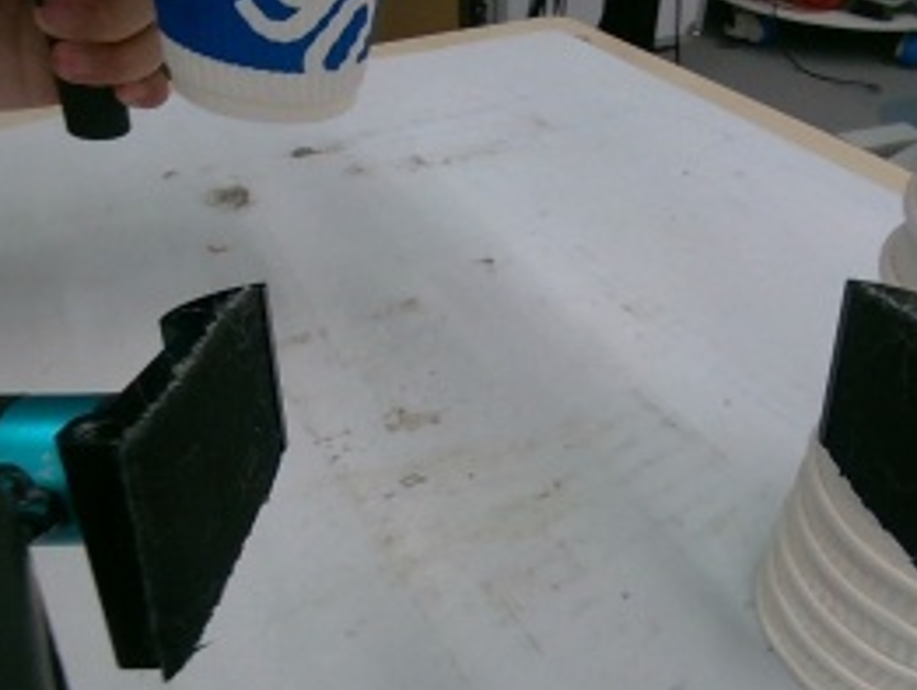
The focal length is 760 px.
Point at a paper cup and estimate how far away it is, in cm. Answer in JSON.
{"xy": [267, 29], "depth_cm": 19.8}
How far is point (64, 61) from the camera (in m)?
0.26
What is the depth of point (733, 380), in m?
0.31
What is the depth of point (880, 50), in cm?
282.5
